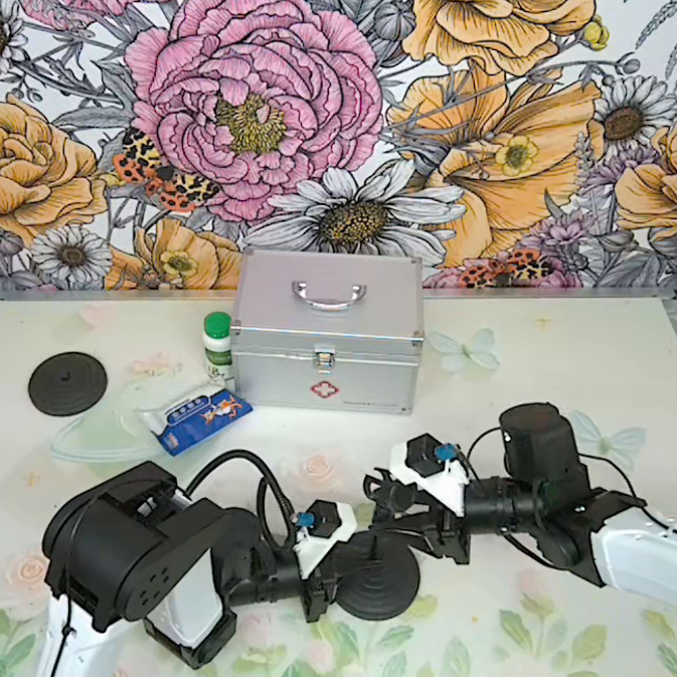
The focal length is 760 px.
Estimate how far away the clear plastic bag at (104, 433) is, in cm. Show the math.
Edge pixels: (54, 433), (154, 433)
Physical size ≈ 14.5 cm
Size in pixels = 154 - 54 = 100 px
Depth = focal length · physical size / size in pixels = 760 · 14.5 / 100 = 110.2 cm
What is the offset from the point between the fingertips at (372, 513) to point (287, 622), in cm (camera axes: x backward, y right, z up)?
-6.5, -9.4, -14.0
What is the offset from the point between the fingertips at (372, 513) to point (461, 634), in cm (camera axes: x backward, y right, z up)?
-5.2, 10.7, -15.0
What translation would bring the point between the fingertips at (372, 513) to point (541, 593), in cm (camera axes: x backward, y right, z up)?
-8.8, 21.2, -11.3
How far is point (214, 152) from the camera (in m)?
1.073
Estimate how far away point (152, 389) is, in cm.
112.0
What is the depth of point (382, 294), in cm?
102.0
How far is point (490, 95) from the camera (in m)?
1.007
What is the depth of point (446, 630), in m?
0.890
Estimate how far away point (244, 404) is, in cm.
107.3
